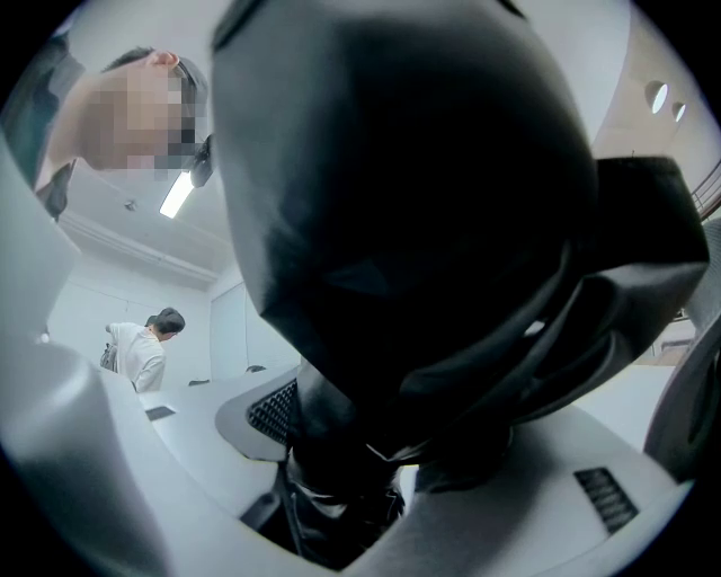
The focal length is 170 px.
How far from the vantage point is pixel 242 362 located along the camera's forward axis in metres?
1.452

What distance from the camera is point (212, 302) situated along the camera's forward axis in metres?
1.937

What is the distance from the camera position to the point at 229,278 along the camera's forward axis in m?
1.897

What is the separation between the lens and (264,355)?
4.543 ft

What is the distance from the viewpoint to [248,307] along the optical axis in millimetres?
1619

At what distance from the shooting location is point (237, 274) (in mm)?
1847

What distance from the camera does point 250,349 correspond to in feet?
4.771

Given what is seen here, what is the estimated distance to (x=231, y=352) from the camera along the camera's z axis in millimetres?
1548
